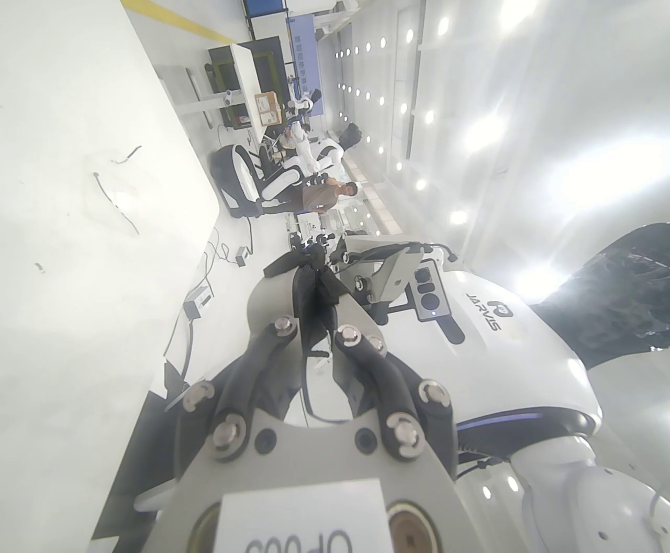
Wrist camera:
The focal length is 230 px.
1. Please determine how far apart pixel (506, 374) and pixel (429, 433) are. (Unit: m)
0.34
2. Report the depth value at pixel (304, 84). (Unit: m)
5.16
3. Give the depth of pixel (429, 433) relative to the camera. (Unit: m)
0.06
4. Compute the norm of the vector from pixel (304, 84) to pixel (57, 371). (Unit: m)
6.53
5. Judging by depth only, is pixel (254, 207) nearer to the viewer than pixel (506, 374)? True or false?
False.
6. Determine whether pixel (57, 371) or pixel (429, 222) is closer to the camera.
pixel (57, 371)
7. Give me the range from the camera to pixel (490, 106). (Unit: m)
3.20
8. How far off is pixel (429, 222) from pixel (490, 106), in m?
2.02
